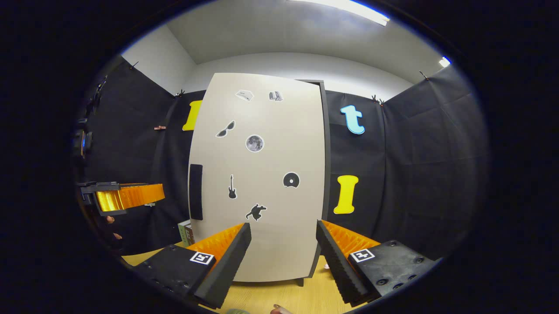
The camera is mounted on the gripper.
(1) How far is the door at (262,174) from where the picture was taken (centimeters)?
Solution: 34.5 cm.
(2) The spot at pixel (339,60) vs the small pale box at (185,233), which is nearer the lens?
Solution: The small pale box at (185,233).
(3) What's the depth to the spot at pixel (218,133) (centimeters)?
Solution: 33.2 cm.
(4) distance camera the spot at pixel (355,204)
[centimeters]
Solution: 84.0 cm.
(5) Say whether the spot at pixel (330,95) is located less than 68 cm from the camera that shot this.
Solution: No.
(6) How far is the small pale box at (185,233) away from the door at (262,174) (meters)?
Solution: 0.618 m.
